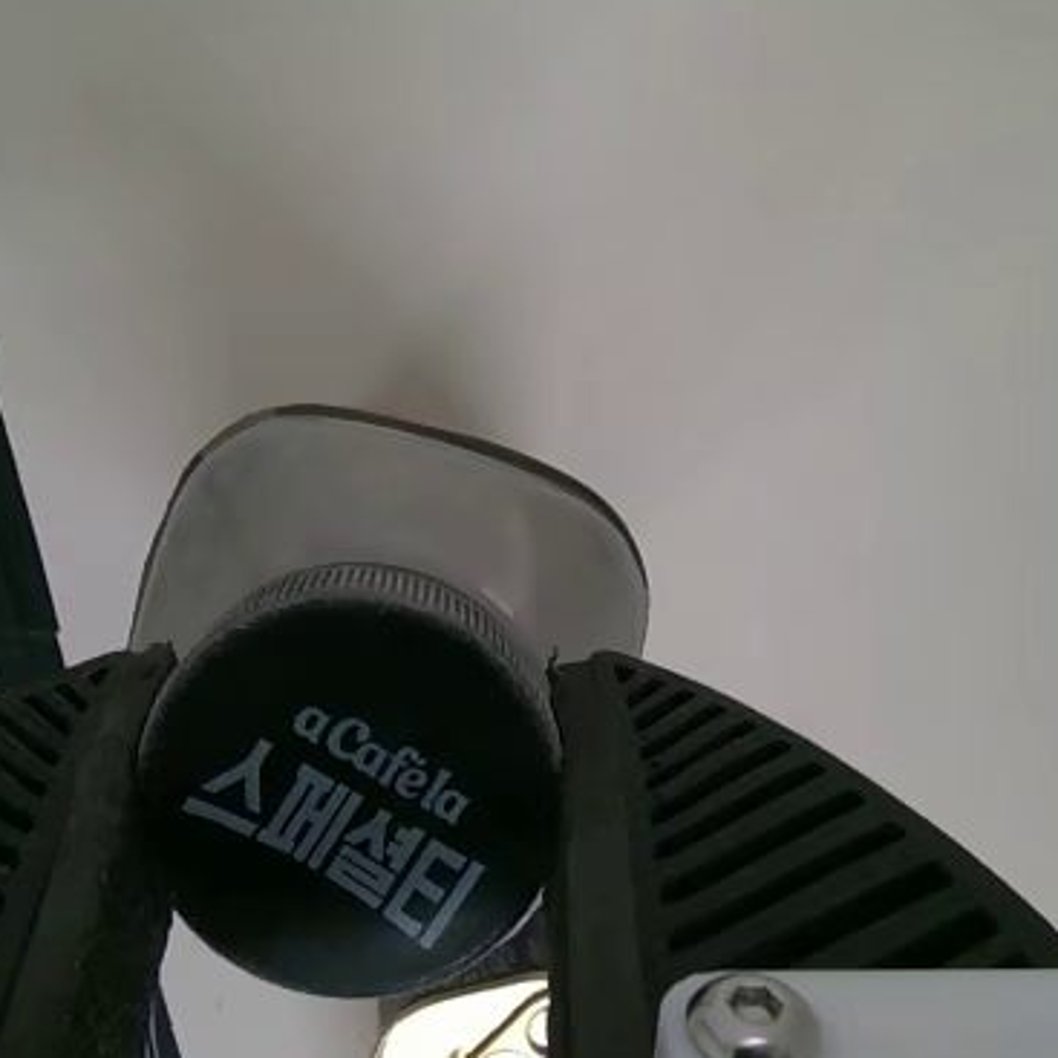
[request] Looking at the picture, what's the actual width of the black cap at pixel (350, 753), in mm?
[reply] 35
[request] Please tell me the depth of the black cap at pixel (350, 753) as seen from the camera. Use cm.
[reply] 10
